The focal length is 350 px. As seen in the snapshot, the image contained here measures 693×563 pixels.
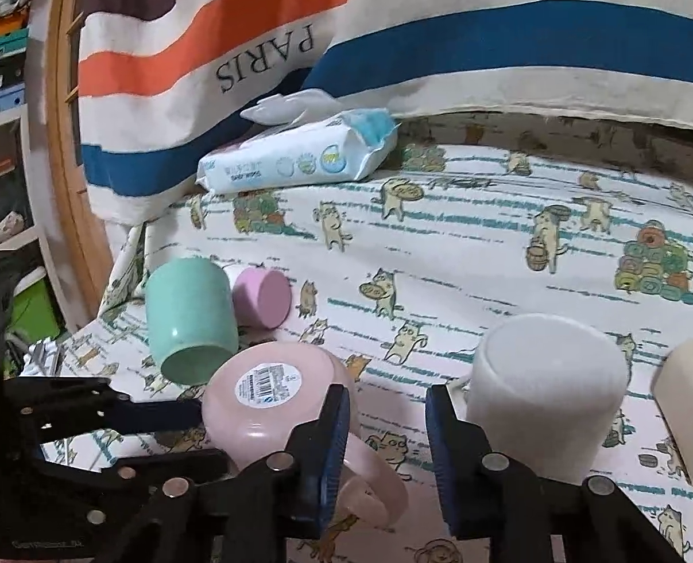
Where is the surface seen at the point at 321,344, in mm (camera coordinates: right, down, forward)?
(-26, 64, 356)

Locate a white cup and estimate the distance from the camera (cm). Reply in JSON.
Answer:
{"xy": [541, 388], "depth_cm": 11.8}

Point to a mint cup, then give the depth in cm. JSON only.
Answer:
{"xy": [185, 319], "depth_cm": 27.5}

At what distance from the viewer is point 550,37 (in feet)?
0.685

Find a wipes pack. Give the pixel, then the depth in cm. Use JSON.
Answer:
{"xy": [302, 158], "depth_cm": 31.5}

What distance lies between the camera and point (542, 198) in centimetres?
24.2

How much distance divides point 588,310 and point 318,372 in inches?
9.00

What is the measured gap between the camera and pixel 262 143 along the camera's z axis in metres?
0.333

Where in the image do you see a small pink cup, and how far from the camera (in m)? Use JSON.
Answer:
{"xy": [261, 288], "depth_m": 0.361}

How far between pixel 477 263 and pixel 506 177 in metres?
0.096

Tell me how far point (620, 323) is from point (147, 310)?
0.430 meters

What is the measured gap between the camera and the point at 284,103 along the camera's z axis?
1.088ft

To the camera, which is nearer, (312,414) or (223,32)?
(312,414)

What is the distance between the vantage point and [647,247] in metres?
0.203

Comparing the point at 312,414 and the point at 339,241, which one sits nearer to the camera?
the point at 312,414

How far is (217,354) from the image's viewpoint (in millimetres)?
286

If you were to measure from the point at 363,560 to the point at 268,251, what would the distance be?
331 millimetres

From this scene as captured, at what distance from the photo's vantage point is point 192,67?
298 mm

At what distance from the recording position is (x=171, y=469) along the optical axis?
12.5 cm

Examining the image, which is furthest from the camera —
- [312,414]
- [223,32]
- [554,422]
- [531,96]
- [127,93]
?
[127,93]

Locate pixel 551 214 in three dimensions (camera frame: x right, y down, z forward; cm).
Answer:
(15.8, -5.5, 23.9)
